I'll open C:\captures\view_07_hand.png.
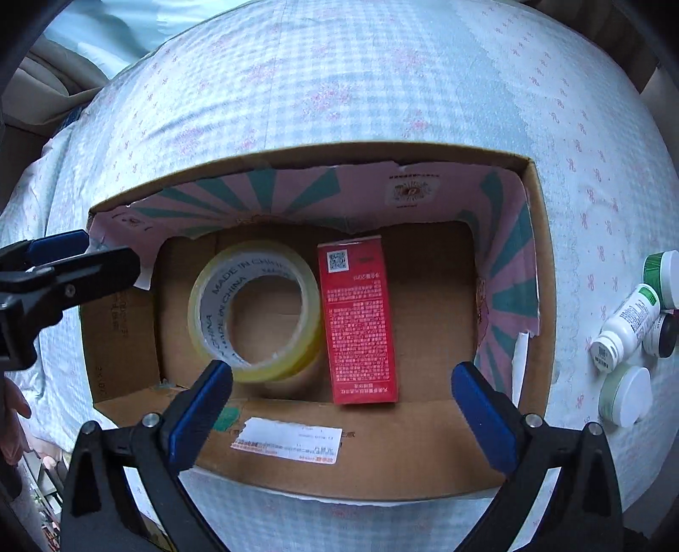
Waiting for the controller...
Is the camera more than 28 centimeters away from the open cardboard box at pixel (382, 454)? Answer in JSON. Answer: {"answer": false}
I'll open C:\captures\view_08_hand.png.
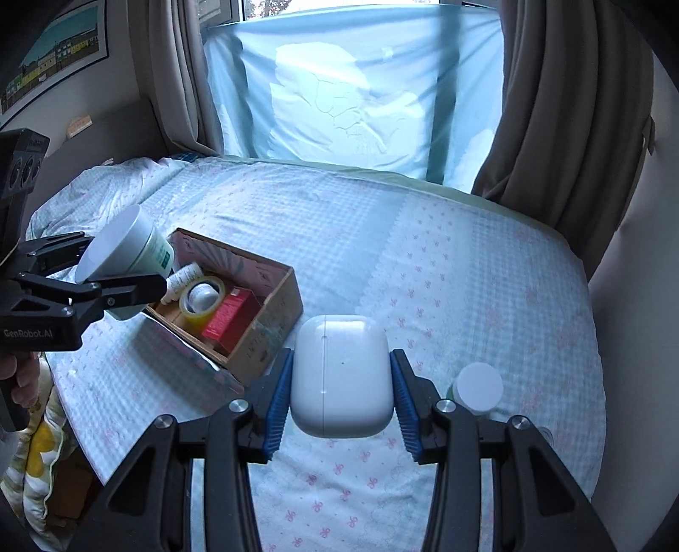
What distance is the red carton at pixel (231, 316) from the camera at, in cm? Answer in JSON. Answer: {"answer_cm": 36.1}
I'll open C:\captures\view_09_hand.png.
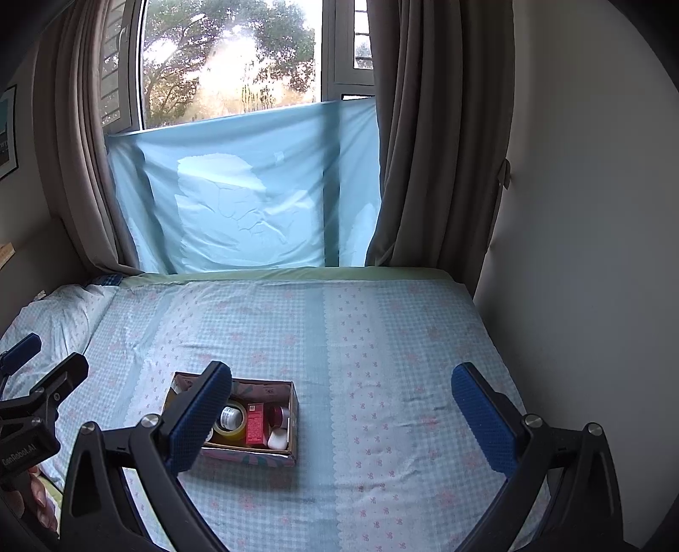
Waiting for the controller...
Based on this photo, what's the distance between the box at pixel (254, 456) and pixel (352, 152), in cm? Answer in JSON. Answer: {"answer_cm": 99.5}
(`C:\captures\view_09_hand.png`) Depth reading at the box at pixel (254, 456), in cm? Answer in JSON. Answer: {"answer_cm": 40.4}
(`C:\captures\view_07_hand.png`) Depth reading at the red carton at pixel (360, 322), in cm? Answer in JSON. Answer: {"answer_cm": 15.0}
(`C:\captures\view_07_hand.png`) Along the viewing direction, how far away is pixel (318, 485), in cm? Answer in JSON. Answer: {"answer_cm": 9.4}
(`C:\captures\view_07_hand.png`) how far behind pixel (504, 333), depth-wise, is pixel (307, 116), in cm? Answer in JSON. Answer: {"answer_cm": 7.5}
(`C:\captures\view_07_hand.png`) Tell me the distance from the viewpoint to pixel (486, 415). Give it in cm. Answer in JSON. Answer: {"answer_cm": 7.5}
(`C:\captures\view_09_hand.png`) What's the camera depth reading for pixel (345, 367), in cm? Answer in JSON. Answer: {"answer_cm": 63.9}
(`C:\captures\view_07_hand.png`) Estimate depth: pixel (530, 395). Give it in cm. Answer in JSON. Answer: {"answer_cm": 8.8}
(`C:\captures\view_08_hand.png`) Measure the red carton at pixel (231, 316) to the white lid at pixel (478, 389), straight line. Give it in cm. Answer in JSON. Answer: {"answer_cm": 34.9}
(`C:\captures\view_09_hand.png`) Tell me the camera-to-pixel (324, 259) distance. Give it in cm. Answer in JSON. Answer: {"answer_cm": 120.6}
